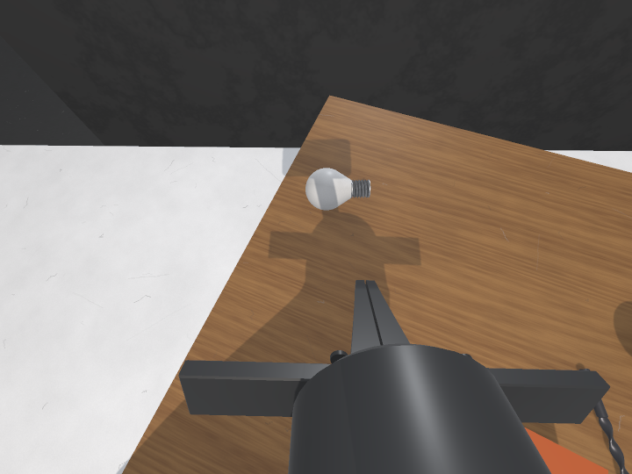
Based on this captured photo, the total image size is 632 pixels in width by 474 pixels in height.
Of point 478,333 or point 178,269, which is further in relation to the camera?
point 178,269

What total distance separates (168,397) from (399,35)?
60.2cm

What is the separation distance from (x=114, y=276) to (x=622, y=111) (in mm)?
957

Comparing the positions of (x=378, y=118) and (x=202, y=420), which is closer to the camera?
(x=202, y=420)

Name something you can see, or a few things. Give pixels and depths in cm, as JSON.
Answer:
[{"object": "bulb", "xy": [333, 189], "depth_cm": 25.0}]

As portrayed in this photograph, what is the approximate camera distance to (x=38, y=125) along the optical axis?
4.366 feet

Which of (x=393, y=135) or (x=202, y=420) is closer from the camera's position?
(x=202, y=420)

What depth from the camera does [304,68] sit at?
1.857 feet

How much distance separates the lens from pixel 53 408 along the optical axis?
0.706ft

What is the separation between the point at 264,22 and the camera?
0.494 metres

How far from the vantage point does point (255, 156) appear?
0.311 metres

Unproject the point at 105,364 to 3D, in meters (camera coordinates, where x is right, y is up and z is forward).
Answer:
(-0.162, -0.099, 0.227)

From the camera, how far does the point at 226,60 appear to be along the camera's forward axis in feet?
1.824

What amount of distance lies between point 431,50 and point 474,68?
0.320 feet

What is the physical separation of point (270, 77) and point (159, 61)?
21.2 cm

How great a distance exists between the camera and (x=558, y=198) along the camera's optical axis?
10.95 inches

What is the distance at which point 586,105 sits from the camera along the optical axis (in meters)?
0.616

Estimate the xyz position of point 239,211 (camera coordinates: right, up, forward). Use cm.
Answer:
(-7.4, 2.5, 28.3)
